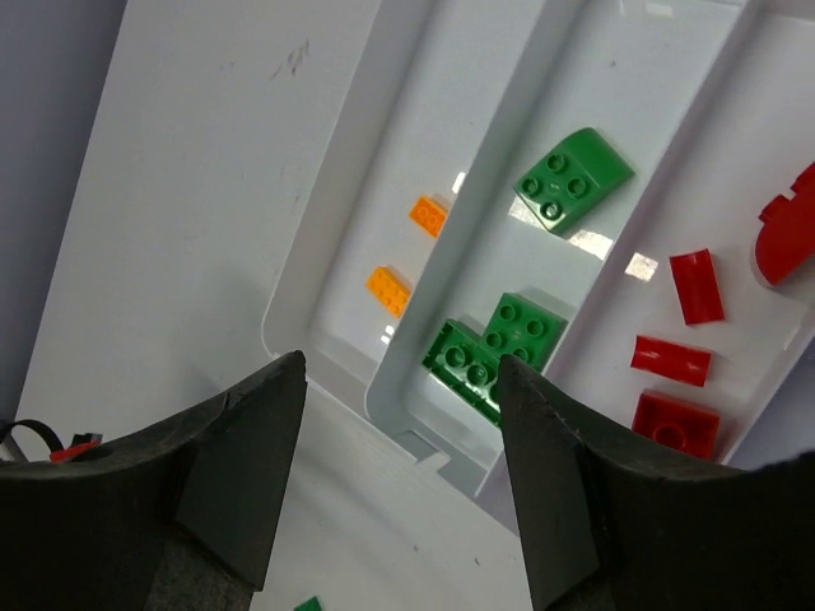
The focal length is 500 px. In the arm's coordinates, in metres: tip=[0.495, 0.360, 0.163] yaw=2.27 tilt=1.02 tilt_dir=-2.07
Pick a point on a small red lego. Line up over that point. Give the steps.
Small red lego: at (683, 425)
Spot straight below the gripper: (531, 348)
Gap right in the picture: about 0.068 m
Gap up in the picture: about -0.031 m
Picture right, in the arm's axes = (cos(yaw), sin(yaw)) = (cos(2.27), sin(2.27)) = (-0.644, 0.765)
Picture up, in the arm's axes = (-sin(yaw), cos(yaw)) = (-0.765, -0.644)
Move = gap right * picture right + gap up * picture up = 0.068 * (-0.644, 0.765) + (-0.031) * (-0.765, -0.644) = (-0.020, 0.072) m
Goal = tip + move = (0.495, 0.360) + (-0.020, 0.072) = (0.475, 0.432) m
Distance to move = sqrt((-0.020)^2 + 0.072^2) = 0.075 m
Lined up to begin with (within 0.02 m)? 0.075 >= 0.02, so no
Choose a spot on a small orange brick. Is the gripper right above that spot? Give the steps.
Small orange brick: at (428, 215)
Spot straight below the gripper: (531, 348)
Gap right in the picture: about -0.064 m
Gap up in the picture: about 0.076 m
Picture right, in the arm's axes = (cos(yaw), sin(yaw)) = (cos(2.27), sin(2.27)) = (-0.644, 0.765)
Picture up, in the arm's axes = (-sin(yaw), cos(yaw)) = (-0.765, -0.644)
Move = gap right * picture right + gap up * picture up = -0.064 * (-0.644, 0.765) + 0.076 * (-0.765, -0.644) = (-0.017, -0.098) m
Goal = tip + move = (0.495, 0.360) + (-0.017, -0.098) = (0.478, 0.262) m
Distance to move = sqrt((-0.017)^2 + (-0.098)^2) = 0.099 m
Lined up (within 0.02 m)? 0.099 >= 0.02, so no
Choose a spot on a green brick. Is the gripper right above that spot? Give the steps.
Green brick: at (581, 171)
Spot straight below the gripper: (531, 348)
Gap right in the picture: about 0.027 m
Gap up in the picture: about 0.086 m
Picture right, in the arm's axes = (cos(yaw), sin(yaw)) = (cos(2.27), sin(2.27)) = (-0.644, 0.765)
Picture up, in the arm's axes = (-sin(yaw), cos(yaw)) = (-0.765, -0.644)
Move = gap right * picture right + gap up * picture up = 0.027 * (-0.644, 0.765) + 0.086 * (-0.765, -0.644) = (-0.083, -0.035) m
Goal = tip + move = (0.495, 0.360) + (-0.083, -0.035) = (0.412, 0.325) m
Distance to move = sqrt((-0.083)^2 + (-0.035)^2) = 0.090 m
Lined up (within 0.02 m)? 0.090 >= 0.02, so no
